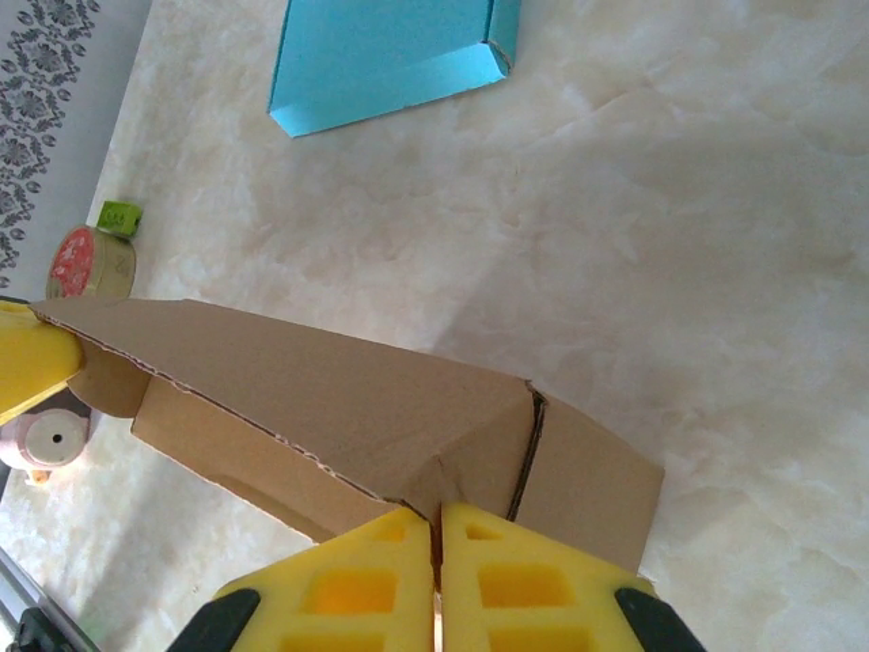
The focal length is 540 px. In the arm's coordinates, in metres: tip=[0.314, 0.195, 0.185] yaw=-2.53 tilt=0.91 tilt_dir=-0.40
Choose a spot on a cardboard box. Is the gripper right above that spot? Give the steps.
Cardboard box: pixel (330, 428)
Going straight down, the gripper lands at: (571, 515)
Offset right in the image ≈ -0.017 m
Offset up in the image ≈ 0.018 m
Image right, in the arm's axes = (cos(yaw), sin(yaw)) = (cos(-2.53), sin(-2.53)) = (-0.819, -0.574)
Image up, in the arm's axes = (-sin(yaw), cos(yaw)) = (0.574, -0.819)
Move = offset right * image right + offset up * image up = -0.017 * (-0.819, -0.574) + 0.018 * (0.574, -0.819) = (0.024, -0.005) m
Target = tip + move = (0.314, 0.195) + (0.024, -0.005) = (0.338, 0.190) m
Length of the move = sqrt(0.024^2 + (-0.005)^2) = 0.025 m
Lined up (within 0.02 m)? 0.025 >= 0.02, so no
